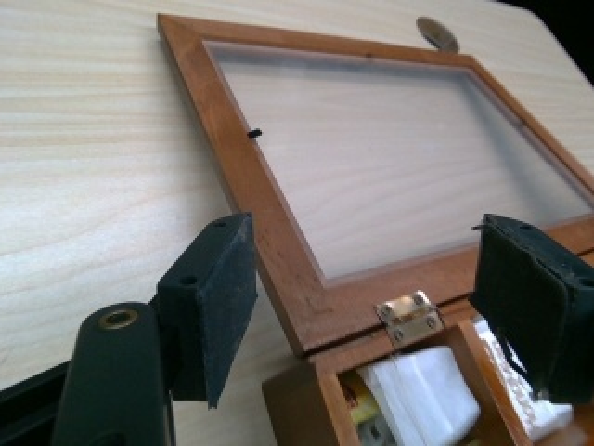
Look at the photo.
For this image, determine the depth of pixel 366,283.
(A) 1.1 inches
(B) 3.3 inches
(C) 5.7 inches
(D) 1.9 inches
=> C
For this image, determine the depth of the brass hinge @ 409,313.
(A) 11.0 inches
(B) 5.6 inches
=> B
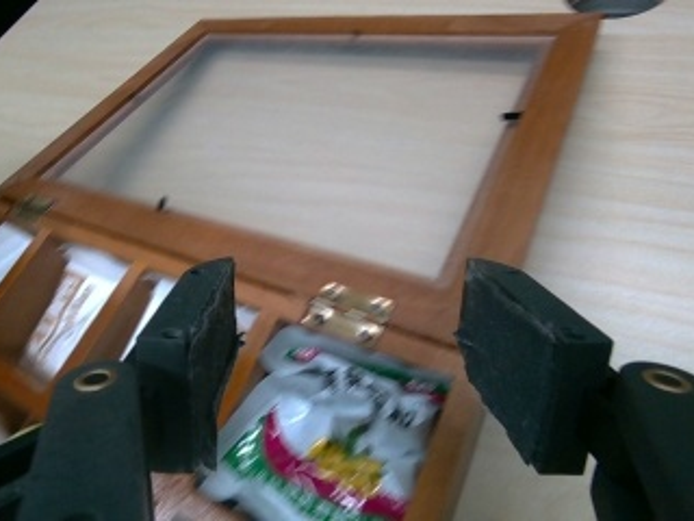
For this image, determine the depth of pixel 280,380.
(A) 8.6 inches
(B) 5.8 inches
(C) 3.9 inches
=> B
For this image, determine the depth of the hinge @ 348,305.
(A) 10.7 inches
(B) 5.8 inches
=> B
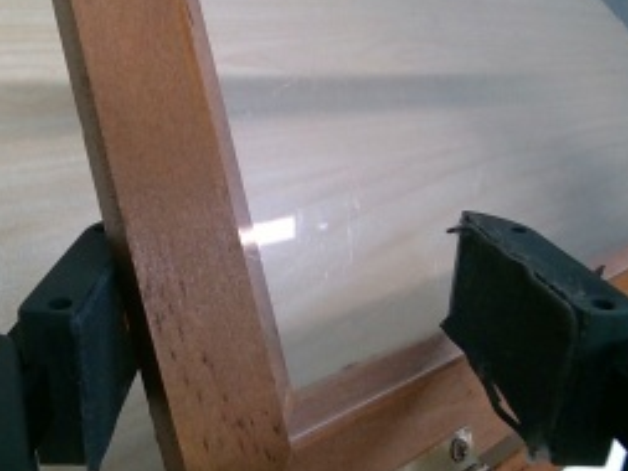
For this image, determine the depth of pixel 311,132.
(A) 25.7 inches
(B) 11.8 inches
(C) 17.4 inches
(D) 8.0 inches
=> D
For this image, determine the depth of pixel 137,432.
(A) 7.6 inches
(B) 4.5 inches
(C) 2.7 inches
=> B
